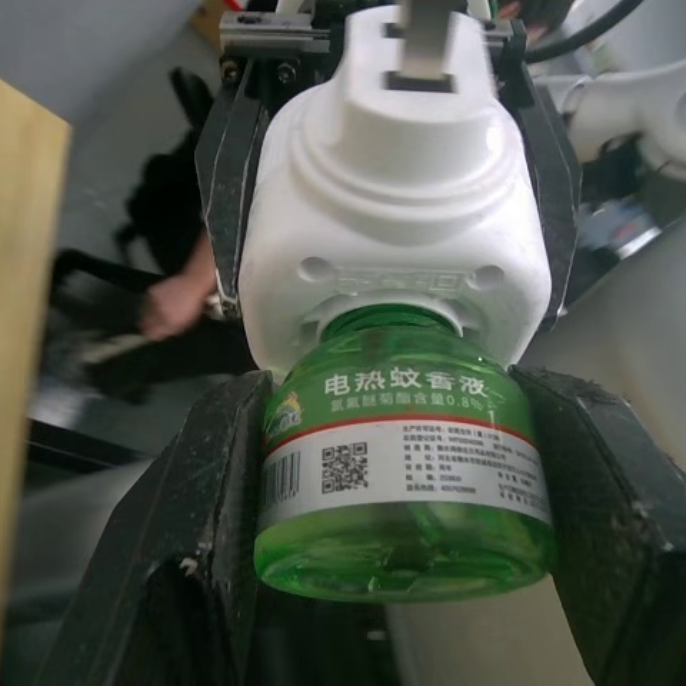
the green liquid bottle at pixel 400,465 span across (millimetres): 34
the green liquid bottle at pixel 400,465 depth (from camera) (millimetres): 66
